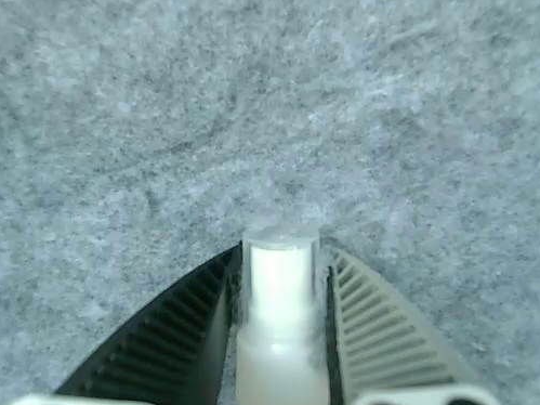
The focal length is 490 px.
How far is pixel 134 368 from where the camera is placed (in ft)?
0.299

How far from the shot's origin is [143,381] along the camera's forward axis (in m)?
0.089

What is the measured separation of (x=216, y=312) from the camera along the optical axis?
4.36 inches

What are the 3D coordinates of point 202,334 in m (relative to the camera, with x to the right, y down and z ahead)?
(-0.014, 0.028, 0.104)

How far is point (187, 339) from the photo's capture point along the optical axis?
10.1 cm

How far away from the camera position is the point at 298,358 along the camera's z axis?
0.121 m

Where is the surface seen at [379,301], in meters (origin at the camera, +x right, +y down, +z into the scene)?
(0.024, 0.022, 0.109)

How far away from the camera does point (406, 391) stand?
0.258ft

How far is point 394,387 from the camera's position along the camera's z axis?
3.34 inches

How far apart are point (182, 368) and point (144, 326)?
0.044ft

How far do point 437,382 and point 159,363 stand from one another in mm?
50

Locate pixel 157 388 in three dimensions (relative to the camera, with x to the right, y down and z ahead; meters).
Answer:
(-0.020, 0.033, 0.088)

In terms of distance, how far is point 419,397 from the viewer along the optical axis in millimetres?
77

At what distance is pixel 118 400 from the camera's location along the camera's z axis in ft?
0.273

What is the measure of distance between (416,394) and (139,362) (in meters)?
0.050
